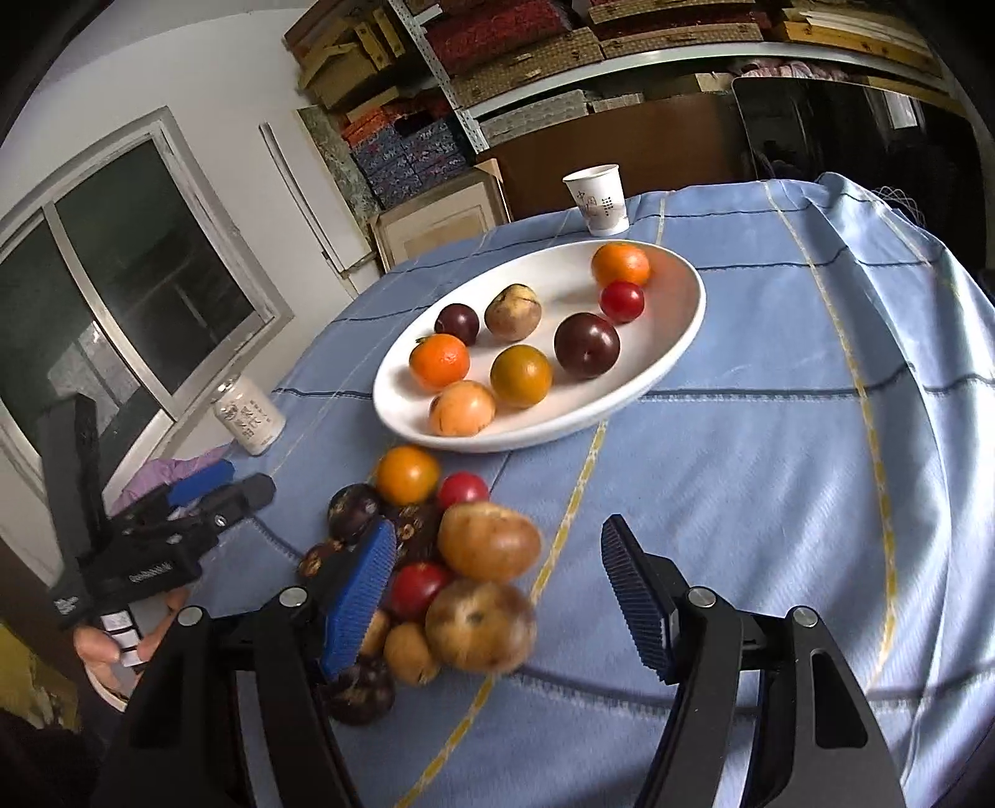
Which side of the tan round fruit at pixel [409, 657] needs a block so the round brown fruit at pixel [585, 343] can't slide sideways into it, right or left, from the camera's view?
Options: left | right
right

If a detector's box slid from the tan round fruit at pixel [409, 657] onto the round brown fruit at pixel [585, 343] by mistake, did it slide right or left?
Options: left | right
right

